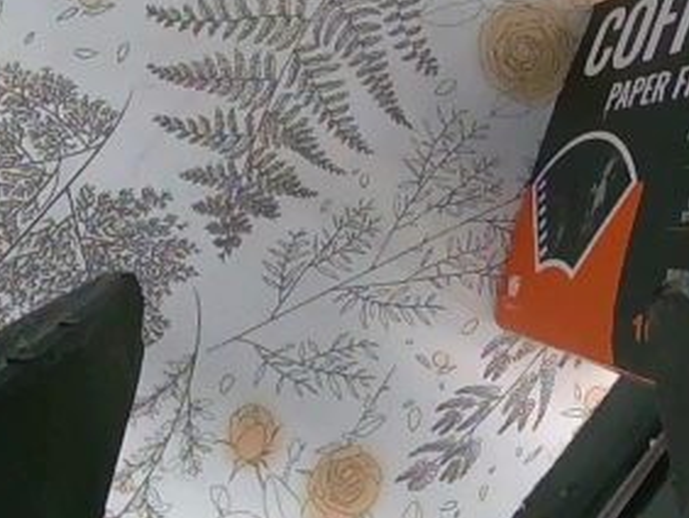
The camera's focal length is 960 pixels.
Q: Nearer to camera: the surface at <416, 416>, or the surface at <91, 470>?
A: the surface at <91, 470>
Q: Distance of the surface at <389, 497> from the lens?
A: 359 mm
Q: From the camera, how far is the surface at <548, 269>?
A: 317 mm
